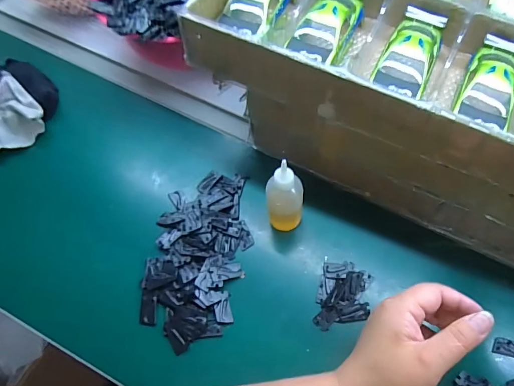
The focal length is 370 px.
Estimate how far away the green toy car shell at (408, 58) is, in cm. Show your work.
Edge pixels: (426, 10), (393, 92)
True span ≈ 8.6 cm
Span in the image = √((426 − 393)² + (92 − 10)²) = 88 px
Depth = focal length × true span / span in the image = 370 × 8.6 / 88 = 36.2 cm
